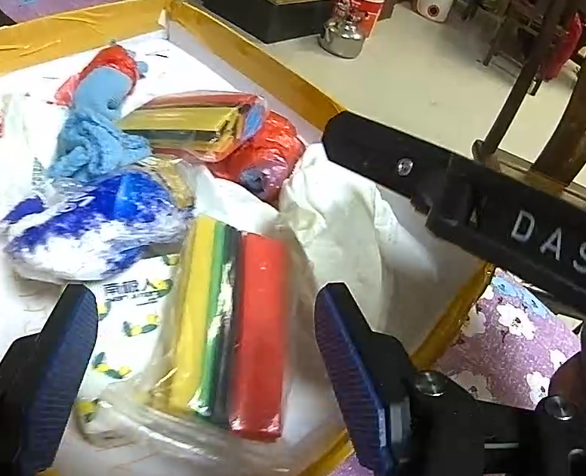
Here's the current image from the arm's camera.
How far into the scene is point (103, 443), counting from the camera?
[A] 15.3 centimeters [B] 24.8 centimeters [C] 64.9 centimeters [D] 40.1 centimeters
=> [A] 15.3 centimeters
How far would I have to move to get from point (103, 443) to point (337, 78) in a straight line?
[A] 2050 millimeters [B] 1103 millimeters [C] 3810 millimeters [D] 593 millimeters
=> [A] 2050 millimeters
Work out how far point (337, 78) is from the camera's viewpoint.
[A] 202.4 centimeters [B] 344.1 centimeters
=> [A] 202.4 centimeters
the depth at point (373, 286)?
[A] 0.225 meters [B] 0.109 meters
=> [A] 0.225 meters
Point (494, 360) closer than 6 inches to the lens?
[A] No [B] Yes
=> [A] No
